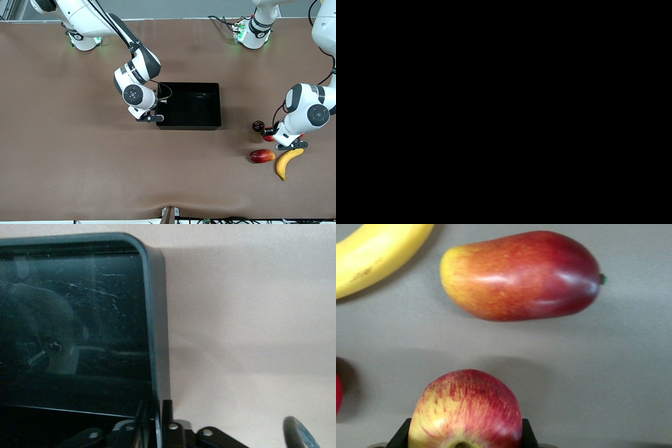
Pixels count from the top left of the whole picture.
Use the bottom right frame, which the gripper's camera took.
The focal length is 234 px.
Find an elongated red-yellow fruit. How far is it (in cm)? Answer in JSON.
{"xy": [521, 276], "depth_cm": 15.5}
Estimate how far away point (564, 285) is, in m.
0.157
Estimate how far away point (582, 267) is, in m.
0.159
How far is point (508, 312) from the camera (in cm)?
16.9
